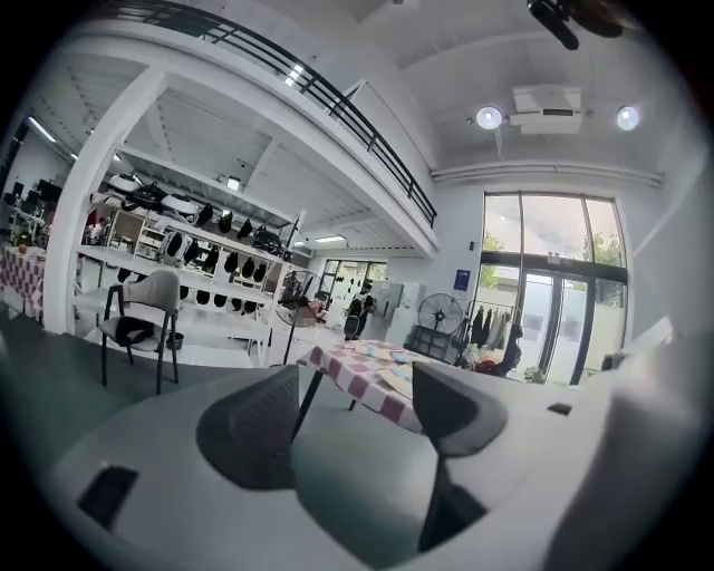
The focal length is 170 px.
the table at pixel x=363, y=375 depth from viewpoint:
1.8 ft.
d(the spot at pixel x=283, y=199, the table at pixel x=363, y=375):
12.0 ft.
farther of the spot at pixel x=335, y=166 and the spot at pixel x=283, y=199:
The spot at pixel x=283, y=199.
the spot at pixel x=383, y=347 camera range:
3.3 ft.
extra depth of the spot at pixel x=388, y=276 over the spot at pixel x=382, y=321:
2.4 ft.
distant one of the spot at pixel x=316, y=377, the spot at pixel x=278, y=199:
The spot at pixel x=278, y=199.
